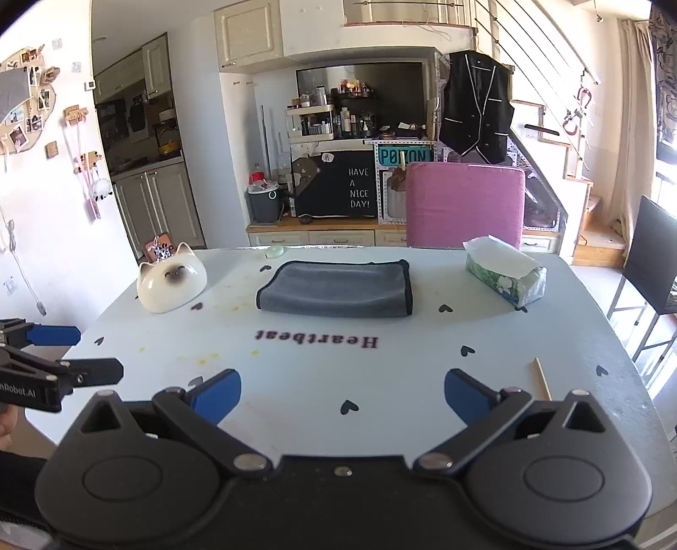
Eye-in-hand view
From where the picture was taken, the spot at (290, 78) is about 2.05 m away.
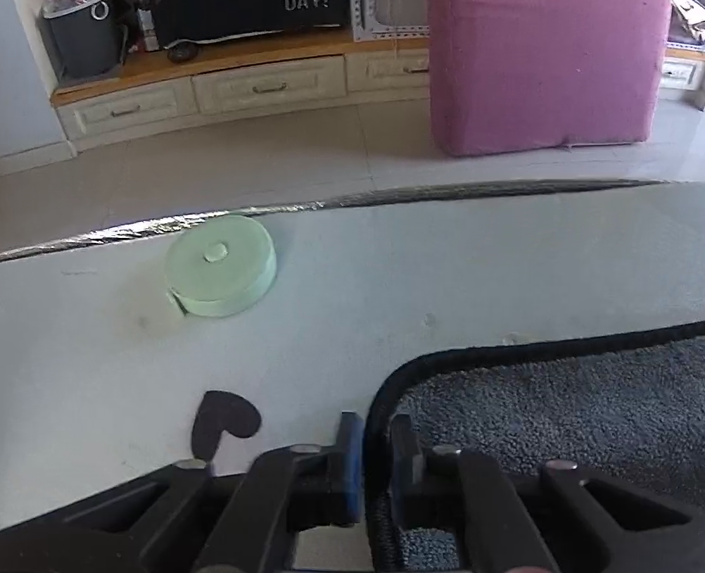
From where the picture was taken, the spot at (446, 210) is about 0.26 m away.
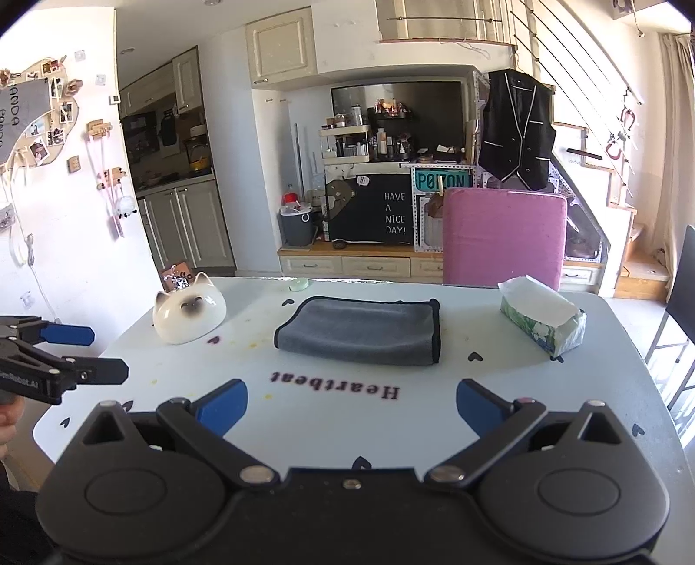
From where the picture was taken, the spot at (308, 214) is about 2.33 m away.
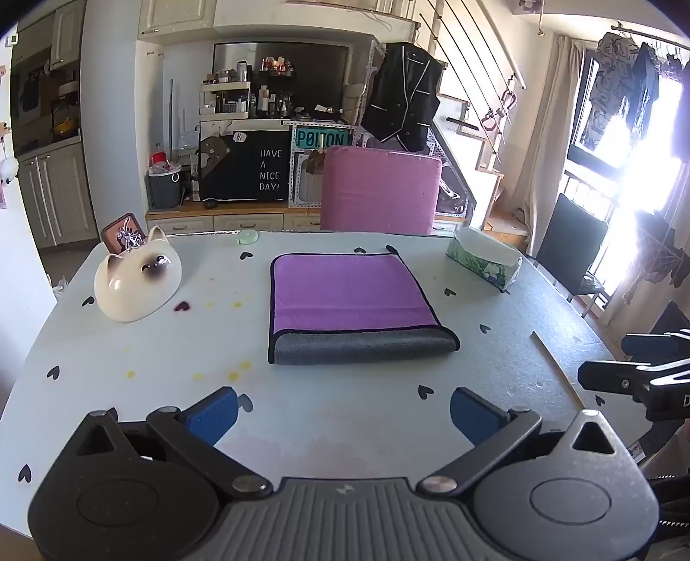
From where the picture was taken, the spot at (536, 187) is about 2.47 m away.
